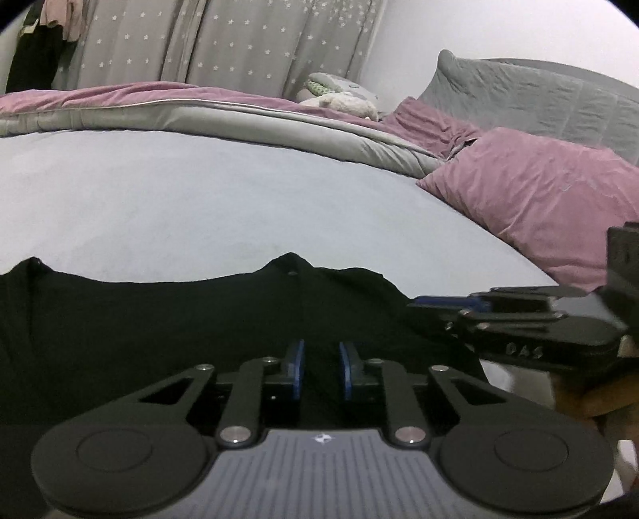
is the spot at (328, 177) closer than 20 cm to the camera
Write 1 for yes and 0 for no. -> 0
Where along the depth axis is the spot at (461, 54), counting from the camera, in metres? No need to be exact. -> I'd estimate 1.09 m.
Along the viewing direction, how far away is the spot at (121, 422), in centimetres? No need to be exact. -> It's roughly 5 cm from the lens.
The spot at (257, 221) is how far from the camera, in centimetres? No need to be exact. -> Its depth is about 30 cm.
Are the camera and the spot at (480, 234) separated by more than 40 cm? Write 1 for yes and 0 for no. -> 1
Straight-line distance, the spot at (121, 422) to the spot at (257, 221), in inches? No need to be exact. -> Straight line: 10 in.
